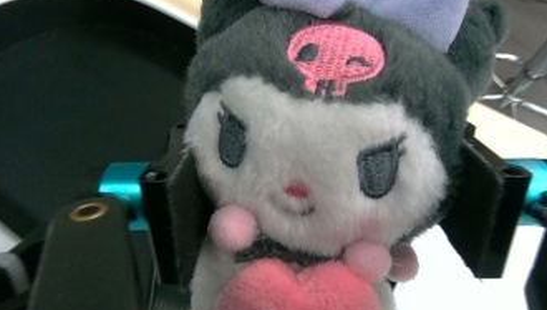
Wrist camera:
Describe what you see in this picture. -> A black and white plush character with a pink skull on its forehead sits between the dark jaws of a gripper, with a black tray-like surface behind it at the left.
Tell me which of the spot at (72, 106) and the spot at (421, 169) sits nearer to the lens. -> The spot at (421, 169).
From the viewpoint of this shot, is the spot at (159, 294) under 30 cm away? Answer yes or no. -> Yes.
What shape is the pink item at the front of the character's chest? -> It is shaped like a heart.
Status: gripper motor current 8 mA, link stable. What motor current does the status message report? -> 8 mA
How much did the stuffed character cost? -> The photo can't tell me its price.
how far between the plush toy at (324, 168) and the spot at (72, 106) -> 20.8 cm.
